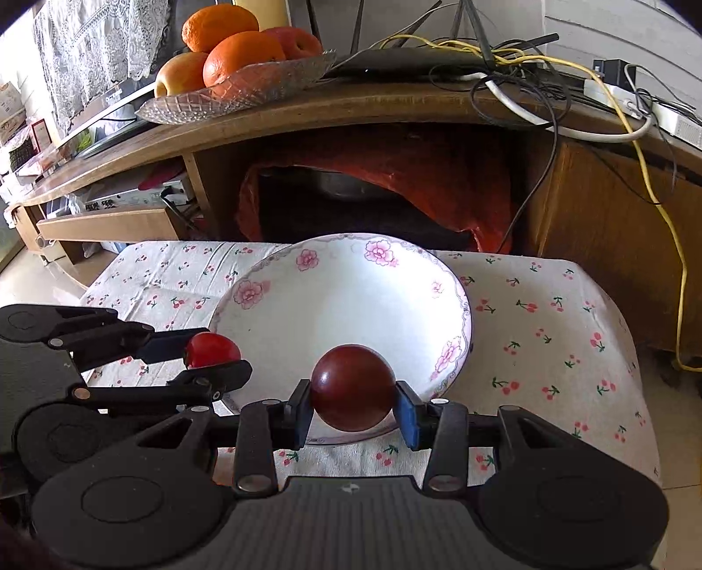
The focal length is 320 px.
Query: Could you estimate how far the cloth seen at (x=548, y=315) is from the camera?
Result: Depth: 0.230 m.
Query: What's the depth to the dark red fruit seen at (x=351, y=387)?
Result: I'd say 0.126 m.
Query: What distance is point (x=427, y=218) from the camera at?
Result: 0.374 m from the camera.
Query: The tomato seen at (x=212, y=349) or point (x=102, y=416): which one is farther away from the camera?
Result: The tomato seen at (x=212, y=349) is further.
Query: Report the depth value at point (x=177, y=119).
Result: About 0.281 m from the camera.
